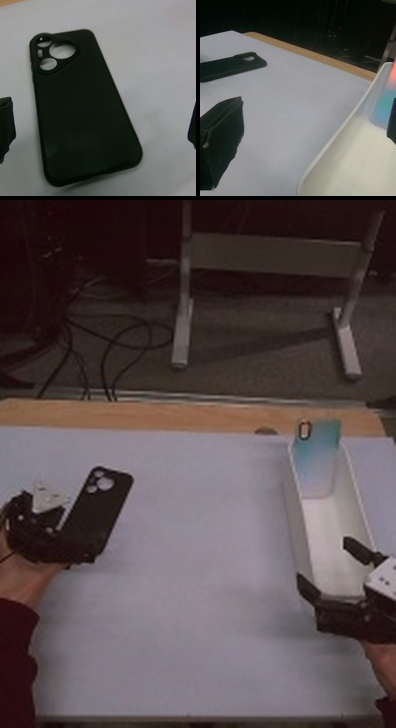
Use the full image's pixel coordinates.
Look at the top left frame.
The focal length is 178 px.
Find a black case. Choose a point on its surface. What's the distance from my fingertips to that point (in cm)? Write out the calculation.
Where the fingertips would meet: at (100, 109), depth: about 11.4 cm
Black case: at (81, 101), depth: about 15.9 cm
Ahead = object depth - fingertip depth = 15.9 - 11.4 = 4.5 cm
Right of the fingertips: about -1.2 cm
Down from the fingertips: about -0.4 cm
Total distance = sqrt(ahead^2 + right^2 + down^2) = sqrt(4.5^2 + (-1.2)^2 + (-0.4)^2) = 4.7 cm
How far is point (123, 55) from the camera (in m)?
0.20
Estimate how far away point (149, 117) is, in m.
0.16
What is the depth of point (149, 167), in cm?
13.9
